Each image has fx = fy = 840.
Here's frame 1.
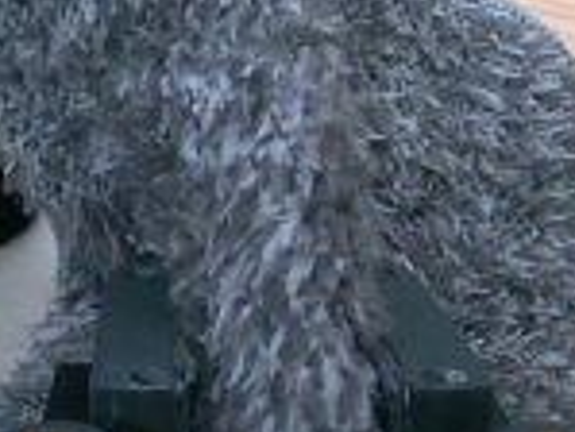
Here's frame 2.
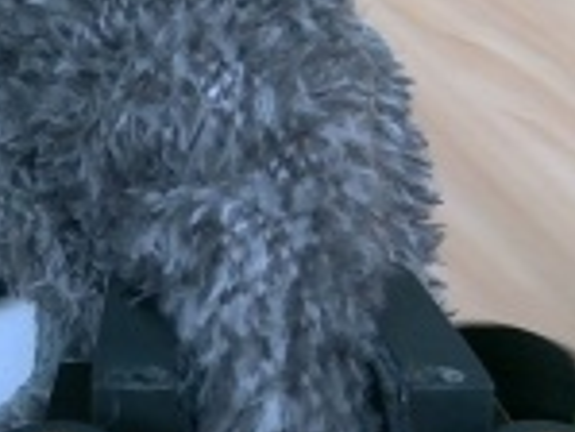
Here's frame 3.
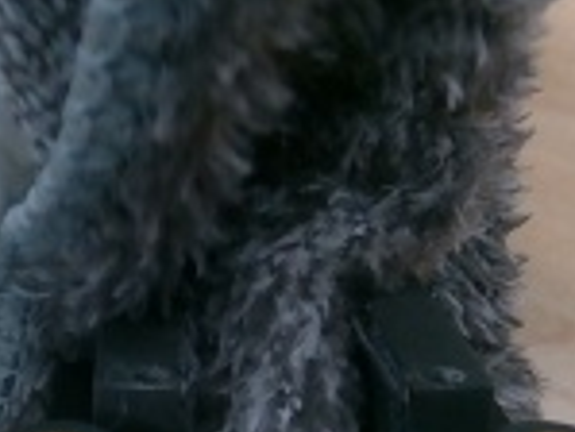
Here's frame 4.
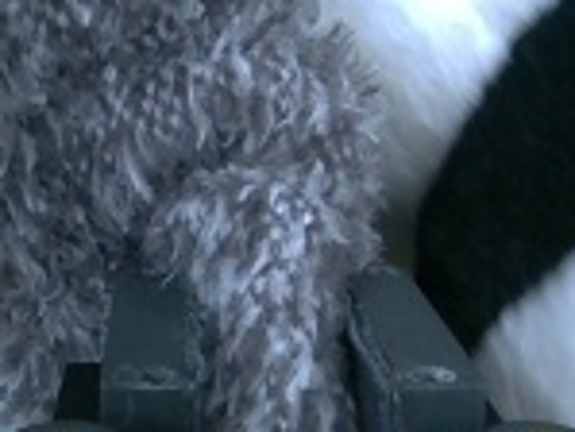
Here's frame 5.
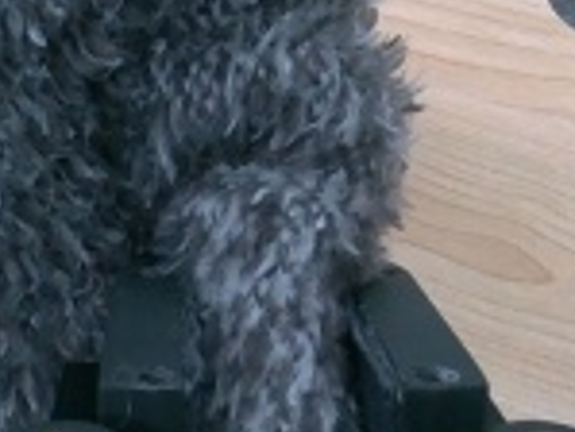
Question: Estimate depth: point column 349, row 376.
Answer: The depth is 0.087 m.

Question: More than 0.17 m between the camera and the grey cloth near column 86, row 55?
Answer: no

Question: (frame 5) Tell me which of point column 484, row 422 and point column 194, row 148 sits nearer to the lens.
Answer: Point column 484, row 422 sits closer.

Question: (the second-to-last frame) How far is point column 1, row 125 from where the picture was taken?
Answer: About 0.098 m.

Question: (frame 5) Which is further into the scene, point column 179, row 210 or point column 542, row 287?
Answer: Point column 542, row 287.

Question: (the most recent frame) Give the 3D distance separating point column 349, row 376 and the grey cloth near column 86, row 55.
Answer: About 0.050 m, straight-line.

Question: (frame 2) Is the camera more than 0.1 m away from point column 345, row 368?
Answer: no

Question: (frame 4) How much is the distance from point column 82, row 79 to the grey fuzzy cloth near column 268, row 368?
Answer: Looks like 0.041 m.

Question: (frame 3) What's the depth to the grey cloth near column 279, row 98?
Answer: The camera is 0.086 m from the grey cloth near column 279, row 98.

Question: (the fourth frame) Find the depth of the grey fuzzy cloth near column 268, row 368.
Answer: The grey fuzzy cloth near column 268, row 368 sits about 0.083 m away.

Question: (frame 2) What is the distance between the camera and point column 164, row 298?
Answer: 0.086 m or so.

